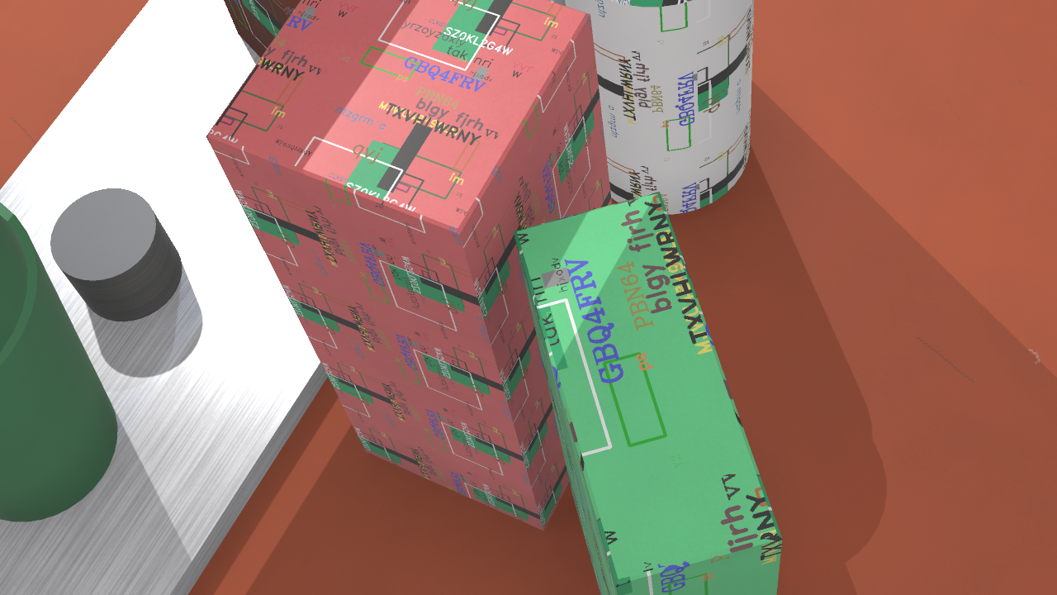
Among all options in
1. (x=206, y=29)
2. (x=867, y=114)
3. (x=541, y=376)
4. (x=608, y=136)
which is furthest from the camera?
(x=206, y=29)

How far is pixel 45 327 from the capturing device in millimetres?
467

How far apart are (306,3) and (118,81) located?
0.262 m

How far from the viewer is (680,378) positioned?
356mm

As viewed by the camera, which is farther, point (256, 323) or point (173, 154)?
point (173, 154)

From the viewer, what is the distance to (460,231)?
1.172 ft

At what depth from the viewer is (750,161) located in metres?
0.593

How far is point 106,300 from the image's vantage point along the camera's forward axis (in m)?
0.560

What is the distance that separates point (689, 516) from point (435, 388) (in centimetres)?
13.5

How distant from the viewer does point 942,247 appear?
56.6 centimetres

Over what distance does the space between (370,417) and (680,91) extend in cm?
15.0

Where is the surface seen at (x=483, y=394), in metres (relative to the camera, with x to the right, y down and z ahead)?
(-0.013, 0.028, 0.441)

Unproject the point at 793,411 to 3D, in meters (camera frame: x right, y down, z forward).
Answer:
(0.094, 0.040, 0.541)

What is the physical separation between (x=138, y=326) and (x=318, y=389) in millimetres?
73

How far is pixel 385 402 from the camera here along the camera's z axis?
0.491 meters

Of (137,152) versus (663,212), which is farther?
(137,152)

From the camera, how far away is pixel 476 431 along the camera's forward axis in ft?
1.550
